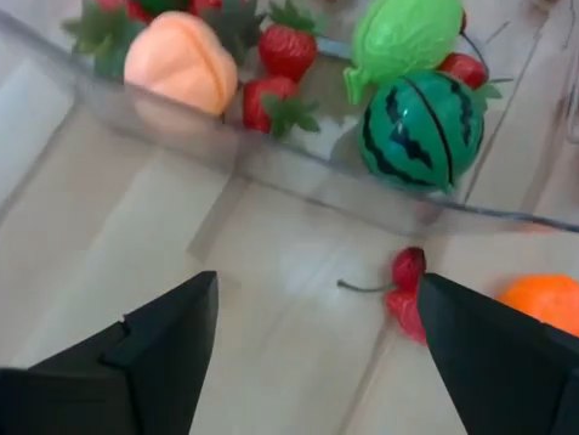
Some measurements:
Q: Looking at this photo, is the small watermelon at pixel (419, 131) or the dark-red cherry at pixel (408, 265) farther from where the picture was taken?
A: The dark-red cherry, I'd say.
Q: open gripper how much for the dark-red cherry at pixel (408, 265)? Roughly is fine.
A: It's about 19 mm across.
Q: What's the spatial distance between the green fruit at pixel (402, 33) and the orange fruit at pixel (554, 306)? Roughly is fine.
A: It's about 162 mm.
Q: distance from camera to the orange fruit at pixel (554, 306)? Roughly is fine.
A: I'd say 202 mm.
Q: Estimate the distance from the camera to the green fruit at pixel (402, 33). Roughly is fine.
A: Somewhere near 204 mm.
